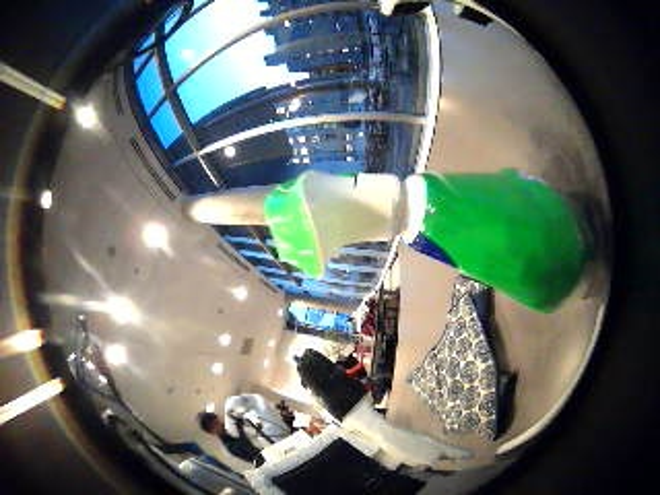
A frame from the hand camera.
> the point at (415,153) or the point at (271,306) nearer to camera
the point at (415,153)
> the point at (184,275) or the point at (347,331) nearer to camera
the point at (184,275)
> the point at (349,359) or the point at (316,310) nearer to camera
the point at (349,359)
> What is the distance between the camera and the point at (318,341) in feet? No need to be exact.
20 feet
